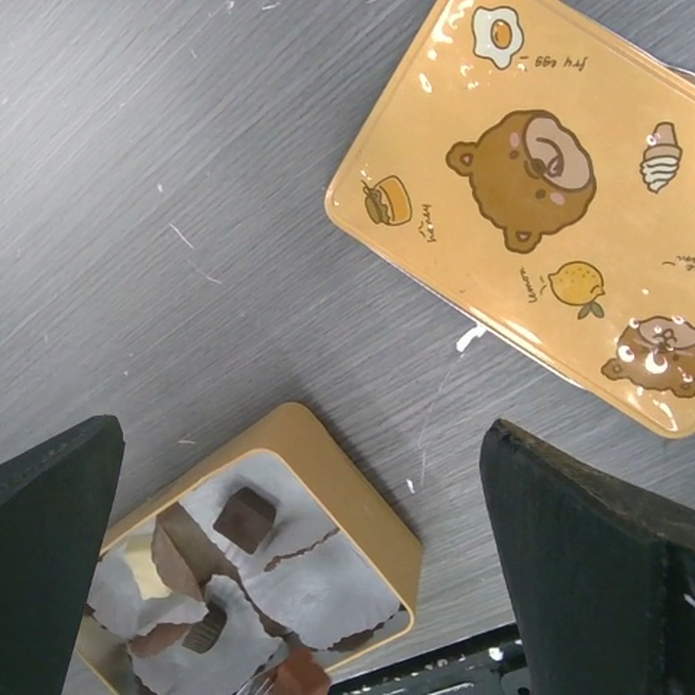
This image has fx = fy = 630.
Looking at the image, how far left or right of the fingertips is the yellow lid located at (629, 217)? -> 5.1 inches to the right.
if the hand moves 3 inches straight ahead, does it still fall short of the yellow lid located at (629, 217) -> Yes.
